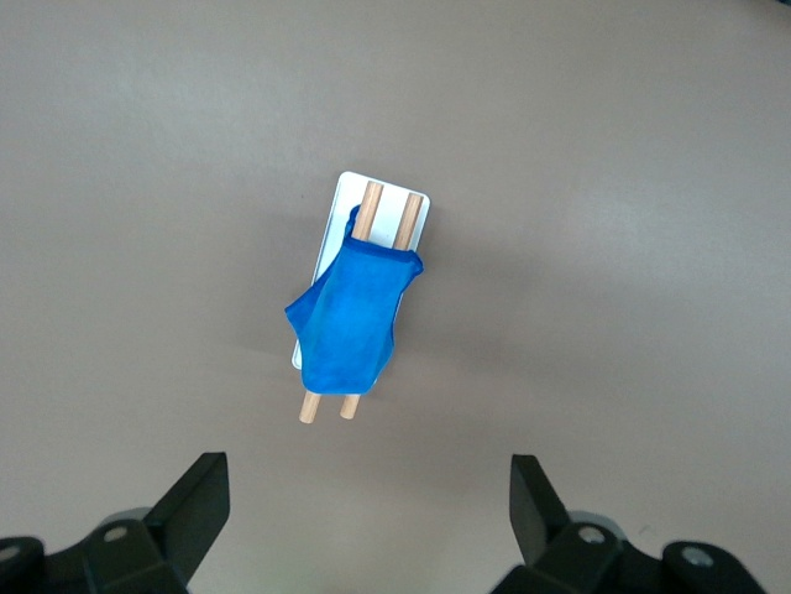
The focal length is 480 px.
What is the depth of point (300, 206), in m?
0.547
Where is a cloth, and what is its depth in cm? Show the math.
Pixel: (341, 321)
Endpoints: (304, 384), (395, 250)
Apparent size = sqrt((395 - 304)^2 + (384 - 250)^2) = 162 px
Physical size: about 15.4 cm
Depth = focal length * physical size / apparent size = 480 * 15.4 / 162 = 45.6 cm
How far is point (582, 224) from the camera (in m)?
0.580
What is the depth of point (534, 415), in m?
0.637
